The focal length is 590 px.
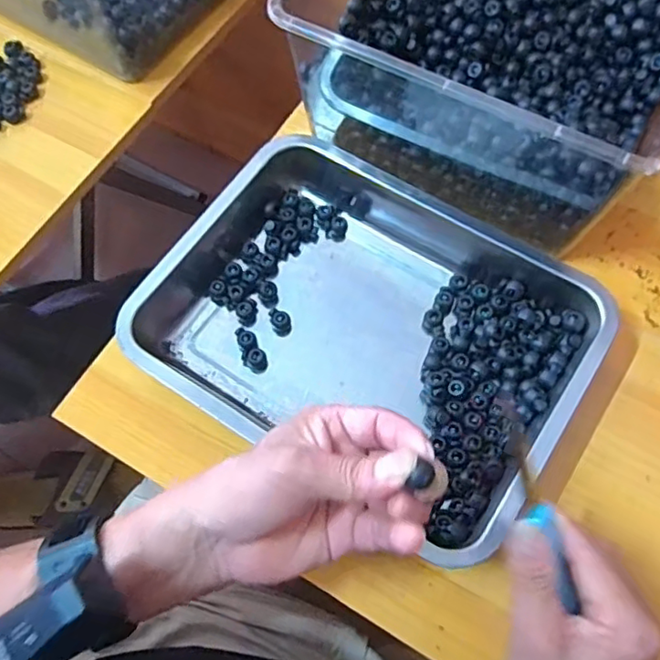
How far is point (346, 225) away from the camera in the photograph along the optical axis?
51.7 cm

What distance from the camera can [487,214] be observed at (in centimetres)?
50.9

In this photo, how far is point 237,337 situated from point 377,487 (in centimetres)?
23.0

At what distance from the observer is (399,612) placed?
15.66 inches

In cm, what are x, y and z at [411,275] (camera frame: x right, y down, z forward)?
(6.7, -4.4, 50.4)

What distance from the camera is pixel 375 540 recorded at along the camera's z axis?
0.987 ft

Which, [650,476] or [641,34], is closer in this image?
[650,476]

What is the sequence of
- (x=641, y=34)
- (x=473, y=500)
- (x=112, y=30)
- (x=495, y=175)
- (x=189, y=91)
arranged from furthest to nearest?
(x=189, y=91) → (x=112, y=30) → (x=641, y=34) → (x=495, y=175) → (x=473, y=500)

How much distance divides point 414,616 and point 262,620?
137 millimetres

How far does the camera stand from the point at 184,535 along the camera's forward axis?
0.982 ft

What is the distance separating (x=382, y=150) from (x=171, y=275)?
205 mm

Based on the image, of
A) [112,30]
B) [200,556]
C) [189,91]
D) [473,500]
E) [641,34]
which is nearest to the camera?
[200,556]

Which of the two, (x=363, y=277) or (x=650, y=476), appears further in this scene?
(x=363, y=277)

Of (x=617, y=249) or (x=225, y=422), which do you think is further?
(x=617, y=249)

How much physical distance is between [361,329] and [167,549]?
0.803 feet

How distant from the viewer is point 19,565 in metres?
0.308

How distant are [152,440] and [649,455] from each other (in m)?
0.370

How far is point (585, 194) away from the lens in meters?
0.432

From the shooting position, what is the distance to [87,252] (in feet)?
2.943

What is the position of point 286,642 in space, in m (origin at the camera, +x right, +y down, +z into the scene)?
(-0.037, 0.258, 0.471)

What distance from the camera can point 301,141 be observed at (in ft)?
1.662

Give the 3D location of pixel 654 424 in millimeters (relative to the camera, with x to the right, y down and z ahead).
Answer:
(242, 73, 450)

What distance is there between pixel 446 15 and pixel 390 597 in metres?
0.475
